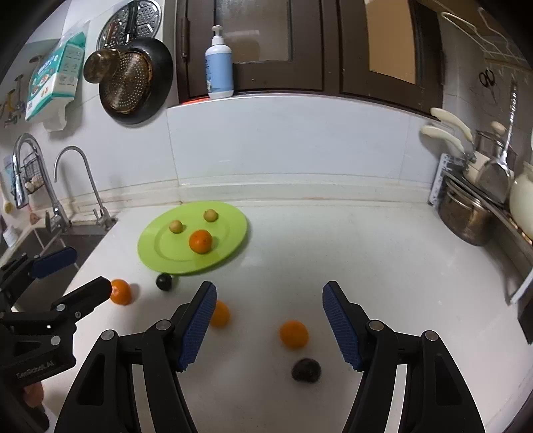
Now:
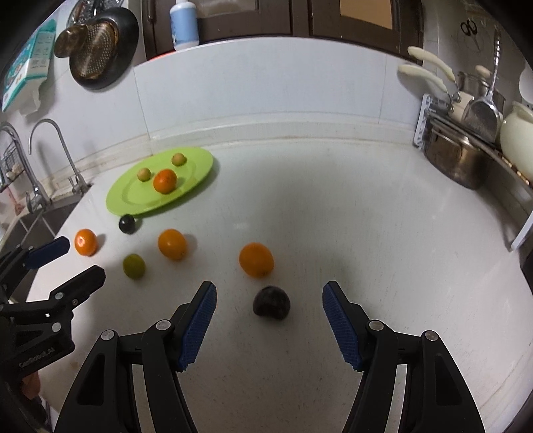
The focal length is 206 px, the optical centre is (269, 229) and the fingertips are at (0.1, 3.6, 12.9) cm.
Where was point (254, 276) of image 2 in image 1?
[291, 348]
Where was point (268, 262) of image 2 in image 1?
[304, 337]
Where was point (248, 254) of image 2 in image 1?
[288, 331]
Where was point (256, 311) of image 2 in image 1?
[294, 378]
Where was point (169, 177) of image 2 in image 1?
[206, 239]
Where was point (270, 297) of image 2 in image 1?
[307, 368]
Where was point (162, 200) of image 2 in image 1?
[197, 259]
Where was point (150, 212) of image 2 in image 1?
[186, 273]
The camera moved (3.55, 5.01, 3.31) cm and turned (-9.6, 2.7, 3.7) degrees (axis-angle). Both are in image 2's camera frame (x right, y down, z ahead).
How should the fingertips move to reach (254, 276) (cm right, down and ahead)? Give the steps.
Same point in image 1: (291, 348)
Lens distortion: too large to triangulate
Depth: about 18.7 cm
Right of the camera = (x - centre x) * depth / focal length = (254 - 269) * 18.7 / 206 = -1.4 cm
Down from the camera = (y - centre y) * depth / focal length = (276 - 229) * 18.7 / 206 = 4.3 cm
From the fingertips = (right, down, depth) - fingertips = (-1.4, 4.3, 18.7) - (0.1, 3.6, 12.9) = (-1.5, 0.7, 5.8) cm
Between the fingers? no
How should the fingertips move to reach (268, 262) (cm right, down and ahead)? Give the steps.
Same point in image 1: (304, 337)
Lens distortion: too large to triangulate
Depth: about 18.2 cm
Right of the camera = (x - centre x) * depth / focal length = (268 - 269) * 18.2 / 206 = -0.1 cm
Down from the camera = (y - centre y) * depth / focal length = (262 - 229) * 18.2 / 206 = 2.9 cm
From the fingertips = (right, down, depth) - fingertips = (-0.1, 2.9, 18.2) - (0.1, 3.6, 12.9) = (-0.2, -0.7, 5.3) cm
Between the fingers? no
